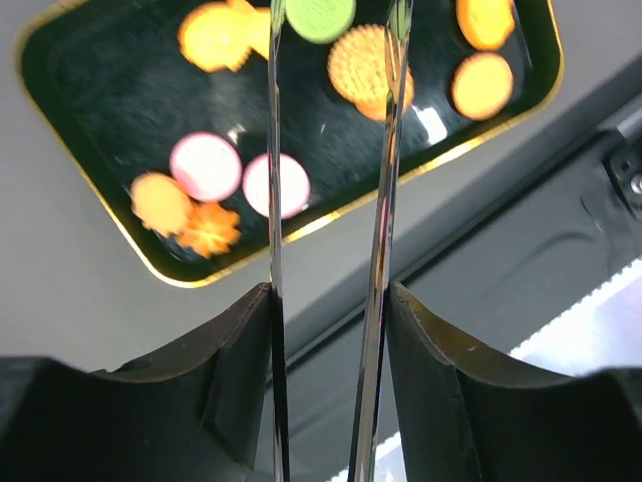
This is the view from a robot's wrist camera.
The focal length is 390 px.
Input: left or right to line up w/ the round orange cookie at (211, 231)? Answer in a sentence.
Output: The answer is left.
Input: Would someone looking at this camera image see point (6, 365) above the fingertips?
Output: No.
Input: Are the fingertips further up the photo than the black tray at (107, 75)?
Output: No.
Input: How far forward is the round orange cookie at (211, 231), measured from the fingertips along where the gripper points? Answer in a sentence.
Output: I'd say 99 millimetres.
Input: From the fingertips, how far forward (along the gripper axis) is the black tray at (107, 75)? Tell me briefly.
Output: 155 millimetres more.
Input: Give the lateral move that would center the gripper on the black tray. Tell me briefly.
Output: Looks like 140 millimetres left.
